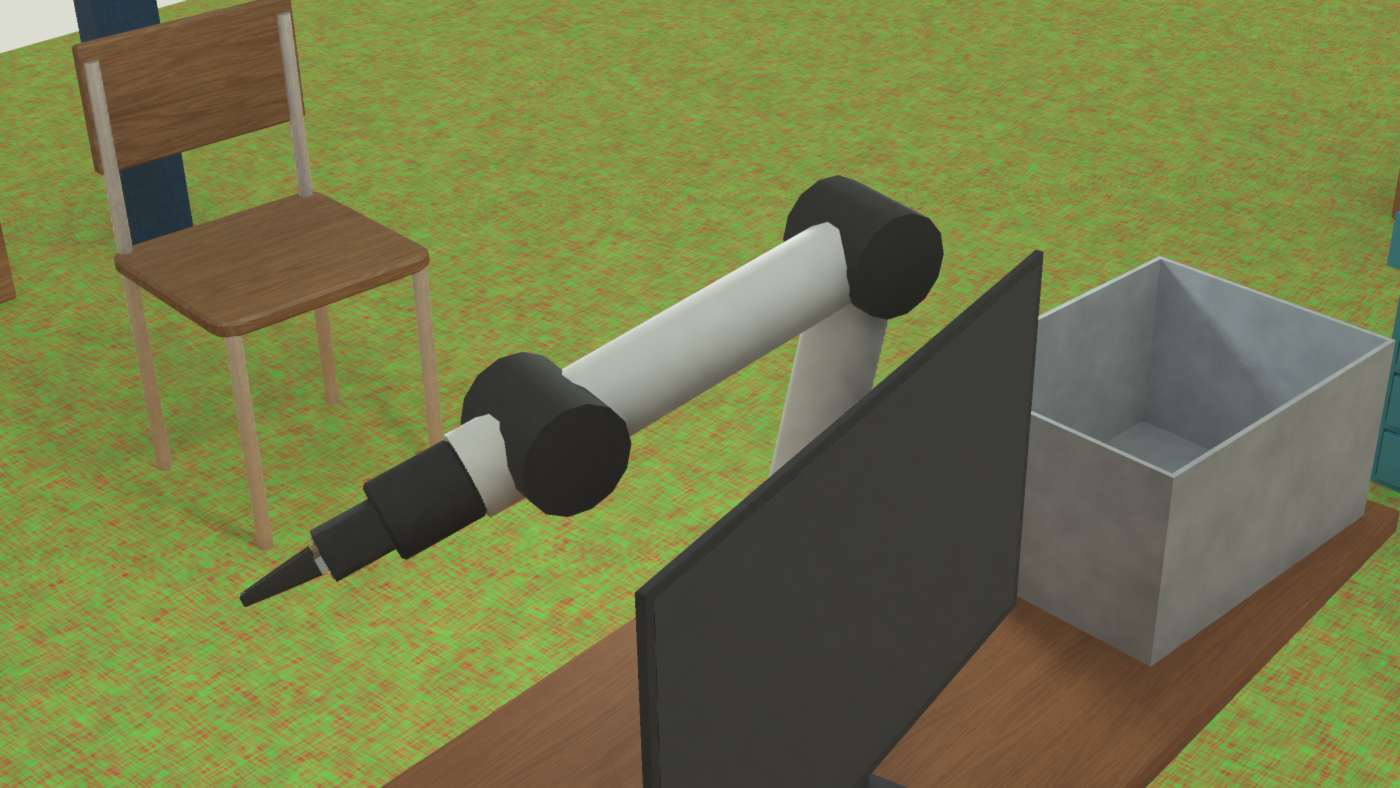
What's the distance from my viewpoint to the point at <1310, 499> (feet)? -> 6.5 feet.
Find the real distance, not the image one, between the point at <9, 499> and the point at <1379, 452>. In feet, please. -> 8.4 feet.
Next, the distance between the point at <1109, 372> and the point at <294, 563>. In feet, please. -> 3.6 feet.
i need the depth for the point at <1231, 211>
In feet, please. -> 15.1 feet.
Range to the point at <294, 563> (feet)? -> 4.7 feet.
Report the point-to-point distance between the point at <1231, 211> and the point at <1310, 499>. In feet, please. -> 9.1 feet.
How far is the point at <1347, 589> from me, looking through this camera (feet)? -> 10.5 feet.
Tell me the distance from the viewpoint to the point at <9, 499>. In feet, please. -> 11.6 feet.
